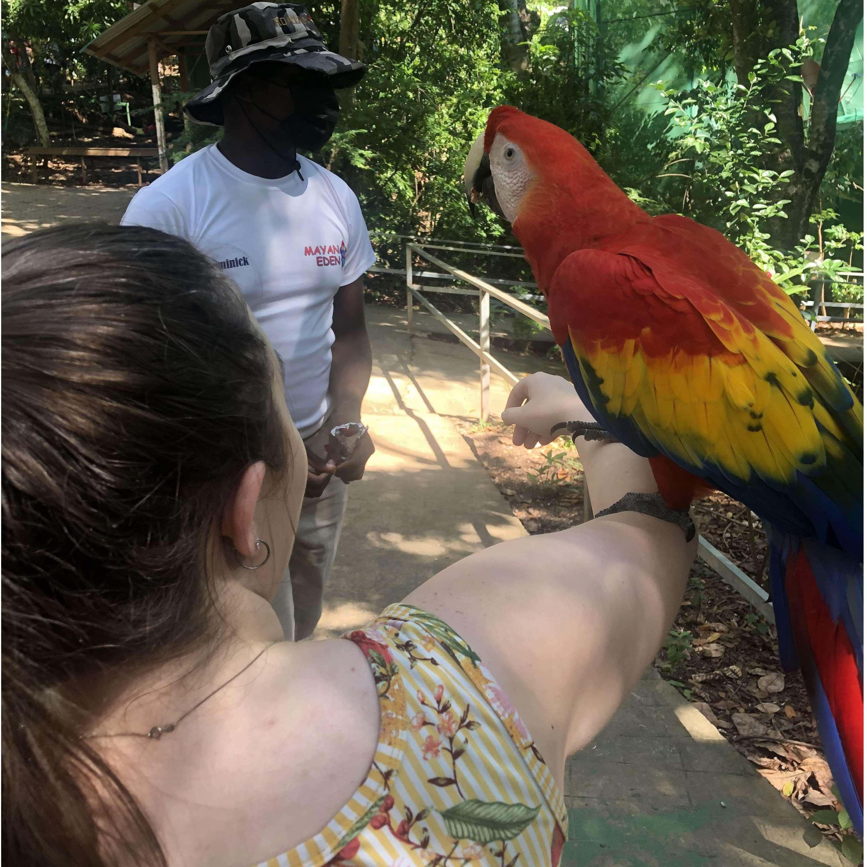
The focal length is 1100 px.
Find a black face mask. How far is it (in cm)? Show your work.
Pixel: (311, 115)
Endpoints: (303, 150), (319, 82)
Size in the image = √((319 − 303)² + (150 − 82)²) = 70 px
Actual size ≈ 11.7 cm
Distance from the camera = focal length × actual size / size in the image = 1100 × 11.7 / 70 = 183.9 cm
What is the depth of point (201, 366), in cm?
91.1
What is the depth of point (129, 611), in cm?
87.9
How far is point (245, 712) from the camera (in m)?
0.91
